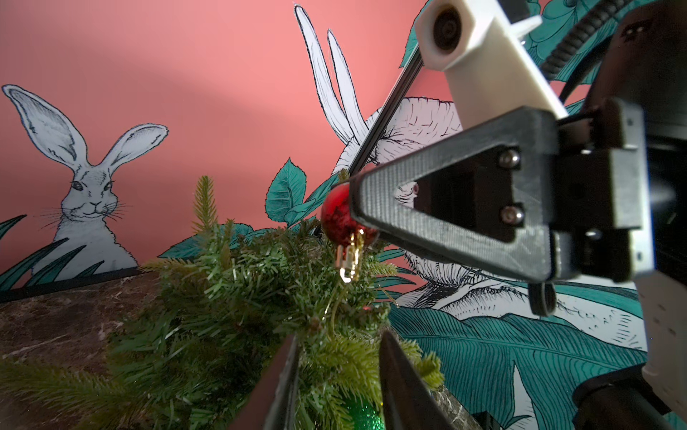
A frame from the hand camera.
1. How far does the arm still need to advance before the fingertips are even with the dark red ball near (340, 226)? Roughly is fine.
2 cm
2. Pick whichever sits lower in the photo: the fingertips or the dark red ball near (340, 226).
the fingertips
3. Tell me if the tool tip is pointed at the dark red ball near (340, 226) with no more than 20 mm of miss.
no
